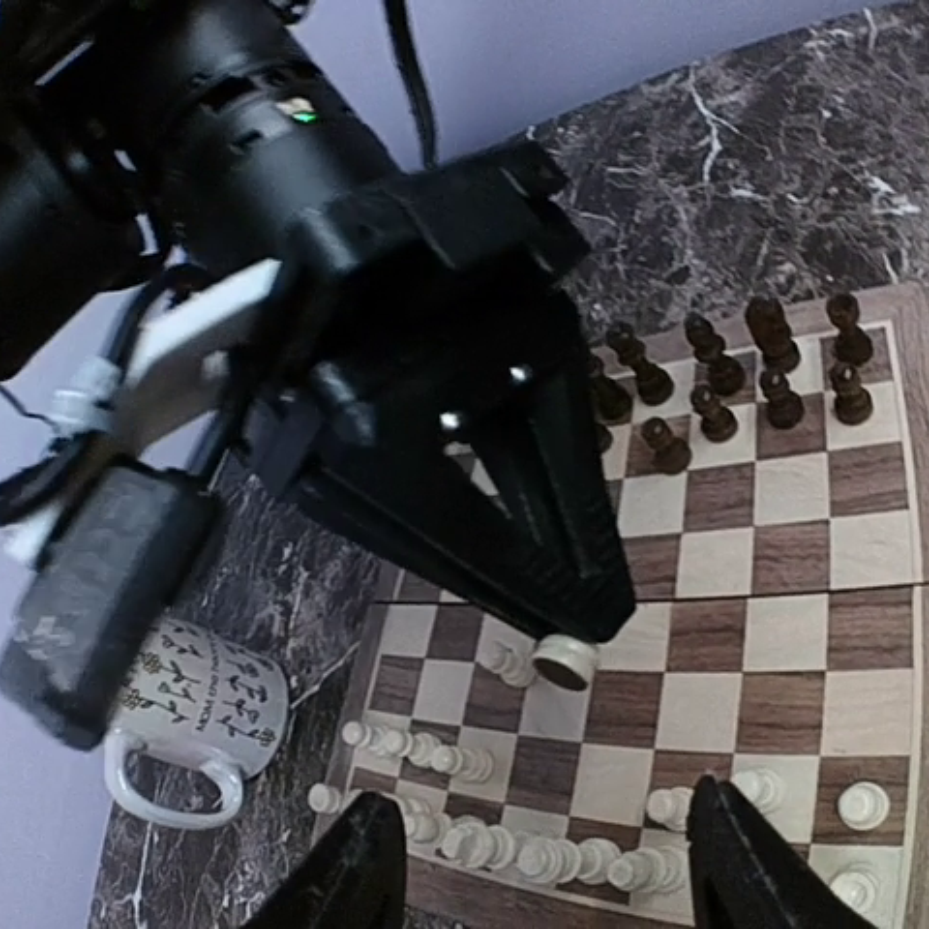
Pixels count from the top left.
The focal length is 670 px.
For the fingers to line up with the board located at (804, 566), the hand should shift 9.7 centimeters to the right.
Moving straight along its axis, the tool tip reaches the level of the white mug located at (202, 701) after 17.7 centimeters.
The horizontal offset in the image from the tool tip to the white mug located at (202, 701) is 18.5 centimeters to the left.
To be in line with the white pawn located at (473, 765), the fingertips should slide 2.7 centimeters to the left.
